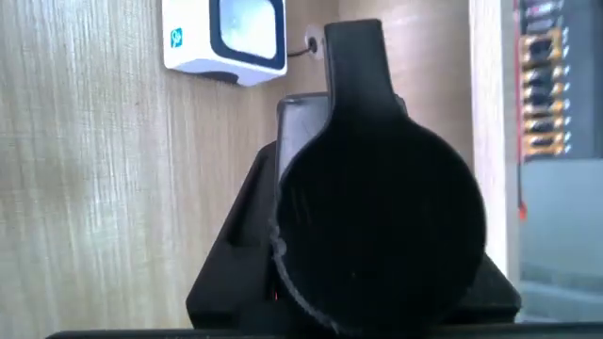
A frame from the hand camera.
Compare the depth of the spot at (32, 197) and the scanner seen at (234, 38); which is closer to the camera?
A. the spot at (32, 197)
B. the scanner seen at (234, 38)
A.
Tell me how far into the scene the spot at (162, 175) sits, measured from the camera.
A. 14.2 cm
B. 29.5 cm
C. 61.3 cm
B.
Camera distance of the spot at (297, 34)?
A. 94.9 cm
B. 66.6 cm
C. 46.7 cm
C.
